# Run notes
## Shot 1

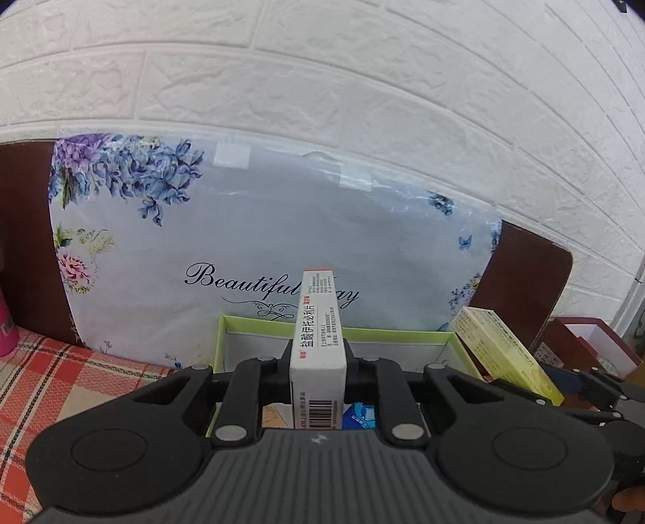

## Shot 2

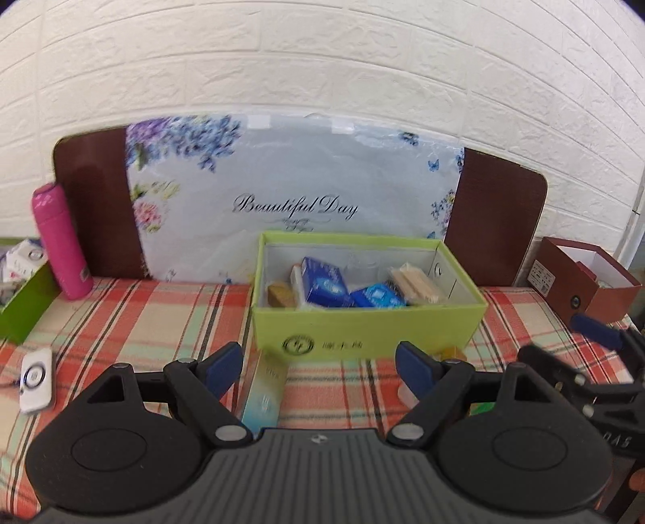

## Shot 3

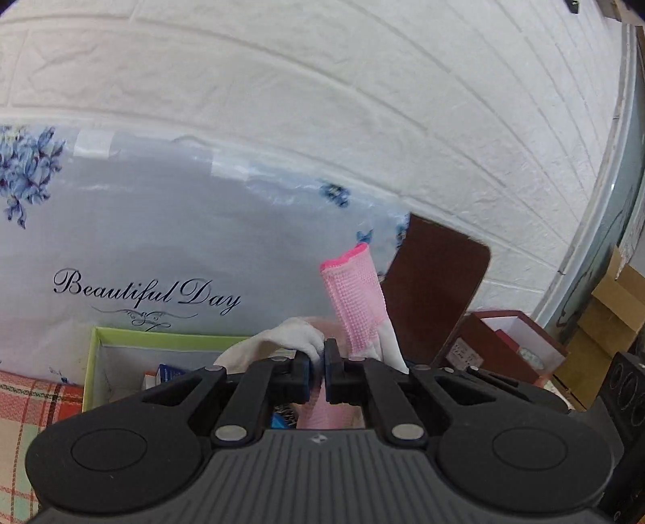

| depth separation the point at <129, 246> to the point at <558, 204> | 28.5 cm |
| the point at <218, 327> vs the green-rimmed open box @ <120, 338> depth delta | 4.8 cm |
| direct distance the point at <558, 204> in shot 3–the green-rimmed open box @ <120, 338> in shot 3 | 77.4 cm |
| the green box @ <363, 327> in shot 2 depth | 32.0 cm |
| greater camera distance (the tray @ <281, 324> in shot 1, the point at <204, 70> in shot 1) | The tray @ <281, 324> in shot 1 |
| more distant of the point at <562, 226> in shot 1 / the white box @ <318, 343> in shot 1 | The point at <562, 226> in shot 1 |
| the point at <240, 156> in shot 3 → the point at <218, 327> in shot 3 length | 15.7 cm |
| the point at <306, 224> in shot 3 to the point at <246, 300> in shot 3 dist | 8.8 cm |
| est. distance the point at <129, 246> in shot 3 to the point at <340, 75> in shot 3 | 22.2 cm |
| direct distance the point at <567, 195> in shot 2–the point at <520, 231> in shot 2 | 17.1 cm |
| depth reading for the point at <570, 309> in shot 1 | 44.7 cm |
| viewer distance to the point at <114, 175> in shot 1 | 21.1 cm |
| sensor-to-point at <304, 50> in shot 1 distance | 20.8 cm |
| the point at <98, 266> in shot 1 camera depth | 24.5 cm |
